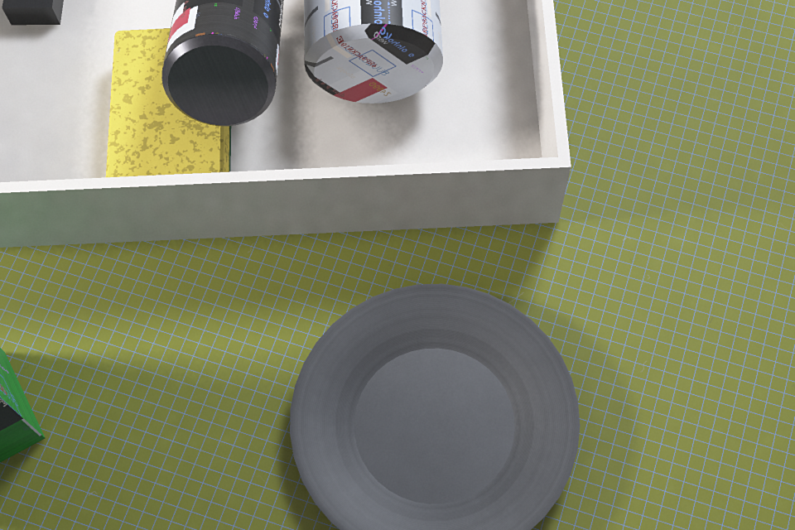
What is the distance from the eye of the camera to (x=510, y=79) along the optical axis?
2.644 ft

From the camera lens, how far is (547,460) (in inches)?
27.20

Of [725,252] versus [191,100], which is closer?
[191,100]

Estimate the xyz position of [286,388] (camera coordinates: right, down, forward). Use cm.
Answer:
(-6.7, 7.5, 72.6)

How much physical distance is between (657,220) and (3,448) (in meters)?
0.42

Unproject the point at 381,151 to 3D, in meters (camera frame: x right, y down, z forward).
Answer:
(-0.011, -0.074, 0.786)

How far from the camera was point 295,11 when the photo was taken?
2.730ft

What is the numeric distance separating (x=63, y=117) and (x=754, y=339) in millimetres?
469

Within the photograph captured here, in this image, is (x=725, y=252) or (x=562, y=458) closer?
(x=562, y=458)

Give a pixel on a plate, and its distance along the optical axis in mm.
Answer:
(434, 415), 713 mm

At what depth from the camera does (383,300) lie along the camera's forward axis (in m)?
0.73

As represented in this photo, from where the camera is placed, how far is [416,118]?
31.33 inches

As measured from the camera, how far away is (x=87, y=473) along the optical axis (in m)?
0.71

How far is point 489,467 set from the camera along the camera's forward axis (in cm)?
70.0

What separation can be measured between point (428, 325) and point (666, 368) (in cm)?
14.6

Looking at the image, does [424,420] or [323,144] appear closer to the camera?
[424,420]

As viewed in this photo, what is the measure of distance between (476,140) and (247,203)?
0.16 metres

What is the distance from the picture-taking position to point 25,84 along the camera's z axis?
81.4 cm
